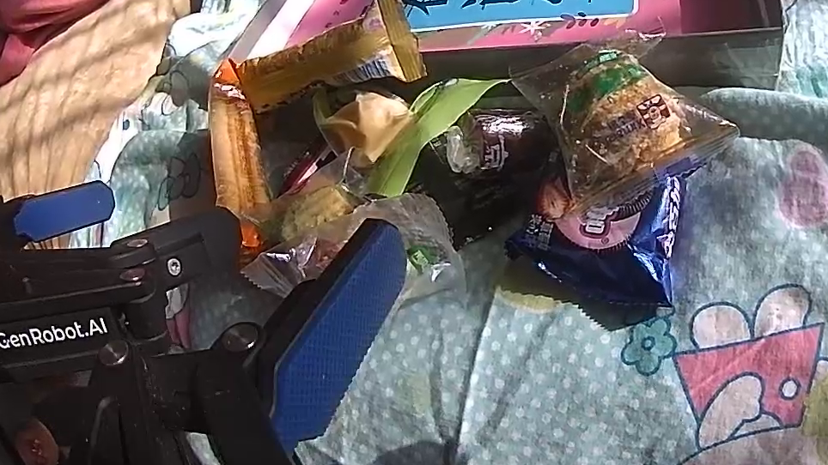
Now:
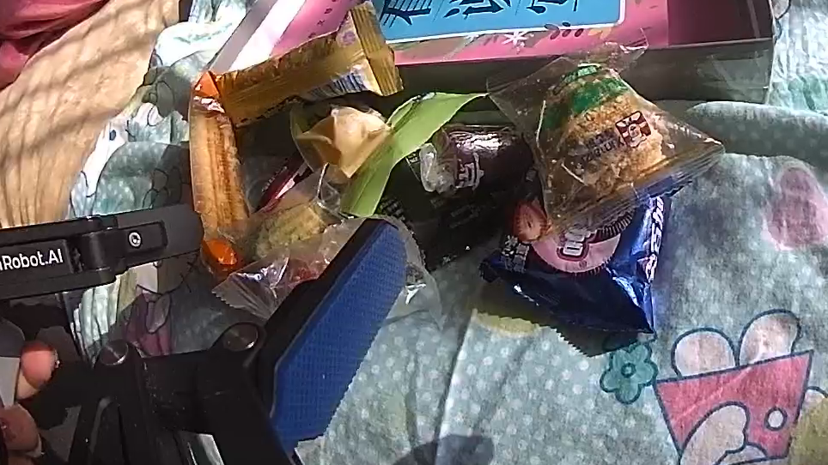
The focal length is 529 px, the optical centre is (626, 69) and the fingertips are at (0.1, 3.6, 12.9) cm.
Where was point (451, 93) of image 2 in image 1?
[473, 79]
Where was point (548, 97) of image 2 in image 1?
[571, 82]
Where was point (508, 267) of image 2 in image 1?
[532, 244]
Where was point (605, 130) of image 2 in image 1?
[627, 112]
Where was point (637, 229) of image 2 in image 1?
[656, 208]
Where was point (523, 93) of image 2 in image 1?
[546, 78]
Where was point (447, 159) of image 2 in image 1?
[473, 141]
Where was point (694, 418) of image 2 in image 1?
[712, 388]
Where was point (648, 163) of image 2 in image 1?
[666, 144]
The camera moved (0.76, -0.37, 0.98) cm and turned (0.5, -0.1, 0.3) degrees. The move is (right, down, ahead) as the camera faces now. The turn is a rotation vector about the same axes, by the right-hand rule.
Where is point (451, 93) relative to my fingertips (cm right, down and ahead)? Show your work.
Match in image 1: (473, 79)
Lens distortion: too large to triangulate
Estimated depth: about 22.1 cm
Right of the camera: about -7.6 cm
Down from the camera: about 1.0 cm
From the fingertips = (right, down, depth) - fingertips = (-7.6, 1.0, 22.1) - (0.1, 3.6, 12.9) = (-7.7, -2.6, 9.2) cm
Between the fingers? no
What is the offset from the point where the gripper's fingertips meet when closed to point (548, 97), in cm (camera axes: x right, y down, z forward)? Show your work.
Match in image 1: (571, 82)
Lens distortion: small
Without the rotation = (571, 82) rotated by (-0.5, 0.1, -0.3) degrees = (572, 87)
Shift in x = 572 - 548 = 24 px
Pixels from centre = 572 - 626 = -54 px
Depth = (focal length * move right - pixels from centre * move ahead) / shift = (529 * 0.76 - (-54) * 0.98) / 24 = (402.04 - (-52.92)) / 24 = 454.96 / 24 = 19.0 cm
Right of the camera = (x - centre x) * depth / focal length = (548 - 626) * 19.0 / 529 = -2.8 cm
Down from the camera = (y - centre y) * depth / focal length = (97 - 69) * 19.0 / 529 = 1.0 cm
From the fingertips = (right, down, depth) - fingertips = (-2.8, 1.0, 19.0) - (0.1, 3.6, 12.9) = (-2.9, -2.6, 6.1) cm
Between the fingers? no
